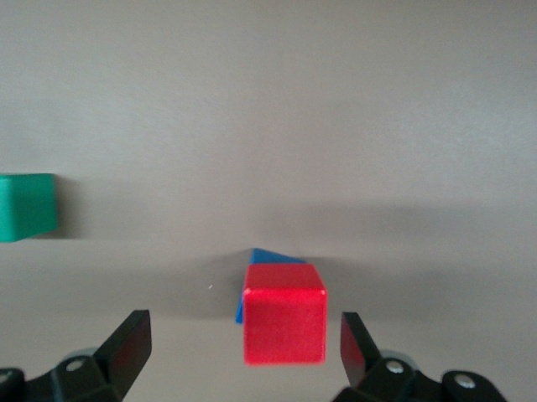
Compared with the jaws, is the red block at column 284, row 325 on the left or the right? right
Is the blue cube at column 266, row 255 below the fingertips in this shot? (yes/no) no
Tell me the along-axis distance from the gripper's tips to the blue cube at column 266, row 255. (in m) ~0.117 m
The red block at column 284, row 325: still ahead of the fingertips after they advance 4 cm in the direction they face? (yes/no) no
